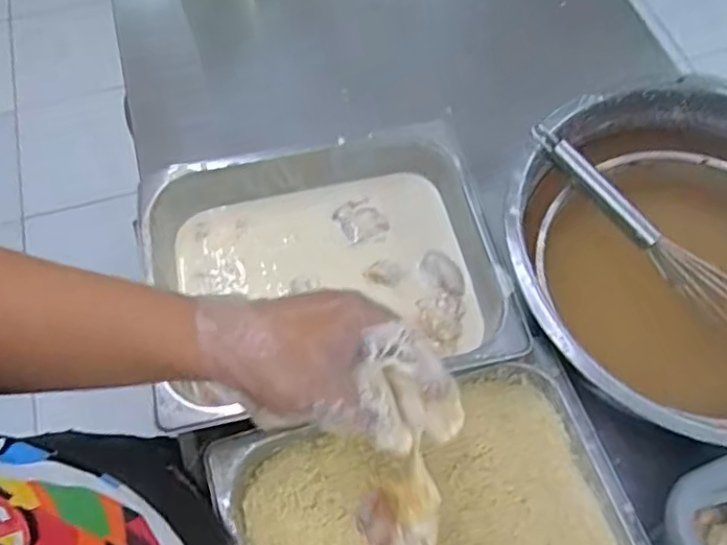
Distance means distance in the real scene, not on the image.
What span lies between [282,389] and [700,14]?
2390 mm

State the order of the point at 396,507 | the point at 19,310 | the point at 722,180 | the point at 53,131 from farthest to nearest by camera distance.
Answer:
the point at 53,131 → the point at 722,180 → the point at 396,507 → the point at 19,310

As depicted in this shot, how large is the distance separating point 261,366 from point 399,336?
0.284ft

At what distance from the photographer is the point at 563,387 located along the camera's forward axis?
56.0cm

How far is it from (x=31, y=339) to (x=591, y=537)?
0.455 meters

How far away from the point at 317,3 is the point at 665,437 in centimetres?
97.1

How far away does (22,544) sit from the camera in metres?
0.244

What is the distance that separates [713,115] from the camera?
648mm

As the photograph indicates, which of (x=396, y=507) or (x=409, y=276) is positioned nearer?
(x=396, y=507)

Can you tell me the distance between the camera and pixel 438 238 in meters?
0.640

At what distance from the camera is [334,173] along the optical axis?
0.672 meters

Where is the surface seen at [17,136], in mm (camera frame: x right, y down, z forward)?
(-1029, -405, 1858)

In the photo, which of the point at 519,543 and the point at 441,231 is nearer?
the point at 519,543

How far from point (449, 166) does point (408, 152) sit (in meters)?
0.046

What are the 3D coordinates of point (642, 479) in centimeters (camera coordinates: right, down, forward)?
(25.5, 18.9, 57.0)

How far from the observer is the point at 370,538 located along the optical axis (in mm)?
424

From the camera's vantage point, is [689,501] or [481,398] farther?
[481,398]

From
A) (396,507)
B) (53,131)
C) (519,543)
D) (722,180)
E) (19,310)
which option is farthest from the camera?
(53,131)

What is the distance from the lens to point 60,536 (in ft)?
0.860

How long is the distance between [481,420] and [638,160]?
307 mm

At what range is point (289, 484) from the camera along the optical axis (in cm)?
54.9

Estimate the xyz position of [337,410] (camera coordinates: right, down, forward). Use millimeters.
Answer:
(-14, 78, 351)

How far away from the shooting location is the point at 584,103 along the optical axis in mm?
629
